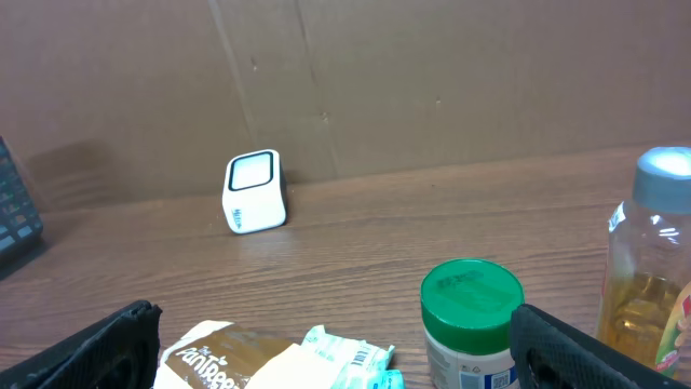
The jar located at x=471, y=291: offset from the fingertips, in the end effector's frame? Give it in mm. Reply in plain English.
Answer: In the end effector's own frame, reaching the jar located at x=471, y=291 takes a move of 84mm right, 82mm down and 110mm forward.
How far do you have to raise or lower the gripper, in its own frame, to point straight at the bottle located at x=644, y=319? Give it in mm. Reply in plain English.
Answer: The up/down offset of the bottle located at x=644, y=319 from the tool axis, in the gripper frame, is 77mm down.
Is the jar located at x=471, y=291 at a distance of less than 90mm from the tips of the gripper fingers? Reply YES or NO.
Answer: NO.
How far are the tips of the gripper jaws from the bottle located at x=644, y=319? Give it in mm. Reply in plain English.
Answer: From the fingertips, the distance to the bottle located at x=644, y=319 comes to 206mm.
